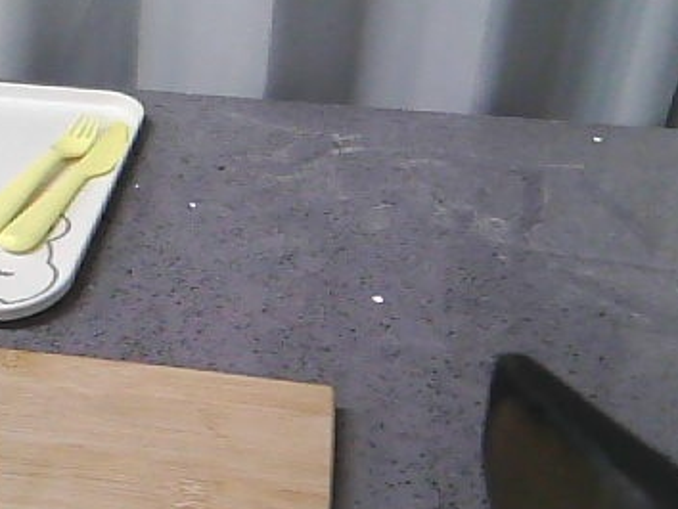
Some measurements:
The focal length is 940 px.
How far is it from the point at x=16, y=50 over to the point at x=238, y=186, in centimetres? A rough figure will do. 24 centimetres
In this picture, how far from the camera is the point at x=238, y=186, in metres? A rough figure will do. 0.61 metres
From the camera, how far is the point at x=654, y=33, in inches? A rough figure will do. 28 inches
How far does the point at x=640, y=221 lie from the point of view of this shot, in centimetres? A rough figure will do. 61 centimetres
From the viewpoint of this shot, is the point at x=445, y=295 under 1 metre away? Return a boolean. true
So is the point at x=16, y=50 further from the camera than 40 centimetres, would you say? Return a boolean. true
